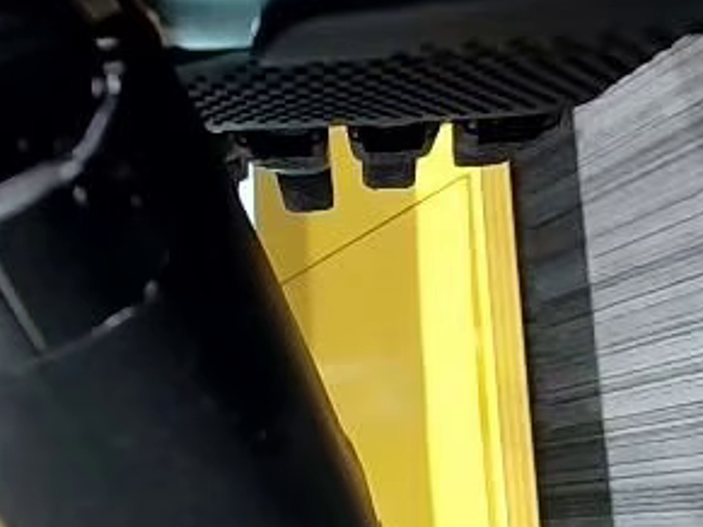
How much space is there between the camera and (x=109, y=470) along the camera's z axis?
6.6 centimetres

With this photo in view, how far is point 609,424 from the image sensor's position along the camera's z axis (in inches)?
32.66

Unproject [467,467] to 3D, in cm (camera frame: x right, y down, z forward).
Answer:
(11.4, 20.1, 70.6)

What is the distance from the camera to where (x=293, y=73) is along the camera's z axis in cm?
7.2

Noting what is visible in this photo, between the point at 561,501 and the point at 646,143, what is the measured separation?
42.3 centimetres

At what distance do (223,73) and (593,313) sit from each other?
2.845 ft

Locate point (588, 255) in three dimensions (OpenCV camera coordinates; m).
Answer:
(0.282, -0.008, 0.906)

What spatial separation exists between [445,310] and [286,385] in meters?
0.708

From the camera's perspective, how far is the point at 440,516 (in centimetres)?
71.8

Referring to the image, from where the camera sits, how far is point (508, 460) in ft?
2.248

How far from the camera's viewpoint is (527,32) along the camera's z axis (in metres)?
0.068

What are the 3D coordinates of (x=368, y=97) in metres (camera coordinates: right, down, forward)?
(0.001, -0.017, 0.079)

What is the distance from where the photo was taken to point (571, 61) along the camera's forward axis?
2.92 inches

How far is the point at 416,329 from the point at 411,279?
0.062 m

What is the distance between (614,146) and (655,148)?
2.11 inches

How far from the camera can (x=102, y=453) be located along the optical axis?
2.56 inches

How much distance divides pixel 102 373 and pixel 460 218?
0.736m

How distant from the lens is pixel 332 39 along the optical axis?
2.53 inches
